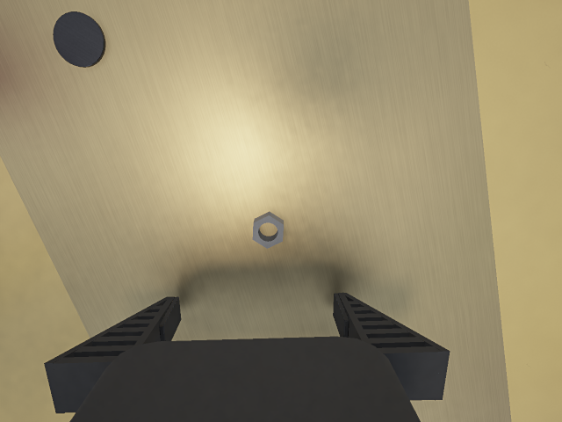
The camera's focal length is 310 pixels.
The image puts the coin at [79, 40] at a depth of 147 mm.
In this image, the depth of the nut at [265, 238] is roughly 170 mm.
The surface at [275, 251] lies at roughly 177 mm from the camera.
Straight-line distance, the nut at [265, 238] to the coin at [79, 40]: 131 mm.
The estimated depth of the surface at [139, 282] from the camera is 181 mm.
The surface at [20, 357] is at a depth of 195 mm.
